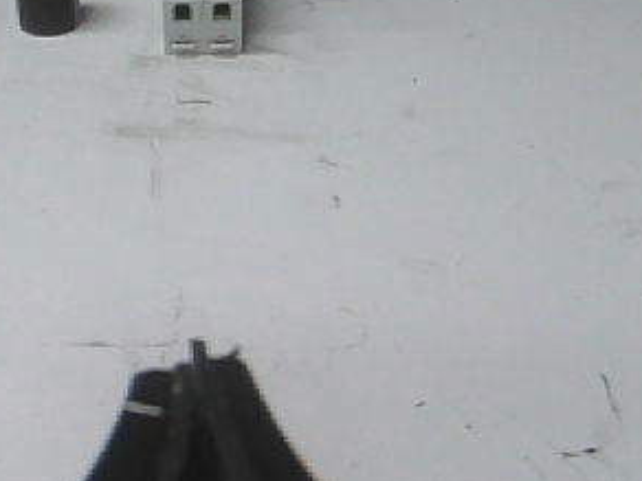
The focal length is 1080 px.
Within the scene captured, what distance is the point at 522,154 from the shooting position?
43.3 centimetres

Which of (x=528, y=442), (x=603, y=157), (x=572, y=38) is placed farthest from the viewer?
(x=572, y=38)

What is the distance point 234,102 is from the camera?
454 millimetres

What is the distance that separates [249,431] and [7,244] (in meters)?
0.295

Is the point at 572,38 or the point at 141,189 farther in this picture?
the point at 572,38

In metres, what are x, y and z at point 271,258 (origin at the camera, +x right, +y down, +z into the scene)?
(-0.017, 0.006, 0.376)

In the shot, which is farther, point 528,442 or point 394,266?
point 394,266

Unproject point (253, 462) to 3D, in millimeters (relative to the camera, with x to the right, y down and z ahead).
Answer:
(-6, 18, 92)

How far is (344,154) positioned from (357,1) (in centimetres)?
13.1

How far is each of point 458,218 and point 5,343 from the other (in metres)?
0.166

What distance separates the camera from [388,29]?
50.8cm

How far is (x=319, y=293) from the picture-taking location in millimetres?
363

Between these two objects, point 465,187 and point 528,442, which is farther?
point 465,187

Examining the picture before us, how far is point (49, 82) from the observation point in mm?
460

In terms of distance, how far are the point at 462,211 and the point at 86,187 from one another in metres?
0.139

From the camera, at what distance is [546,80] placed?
0.477 metres

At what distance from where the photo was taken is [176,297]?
1.174ft

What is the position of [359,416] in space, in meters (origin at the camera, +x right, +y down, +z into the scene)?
(0.011, 0.051, 0.324)

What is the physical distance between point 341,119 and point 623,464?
18.5cm

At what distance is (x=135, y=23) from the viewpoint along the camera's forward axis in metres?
0.503

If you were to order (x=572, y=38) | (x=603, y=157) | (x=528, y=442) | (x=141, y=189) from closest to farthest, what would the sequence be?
(x=528, y=442) → (x=141, y=189) → (x=603, y=157) → (x=572, y=38)

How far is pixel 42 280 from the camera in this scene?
1.181 ft

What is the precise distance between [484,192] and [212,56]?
0.144 m
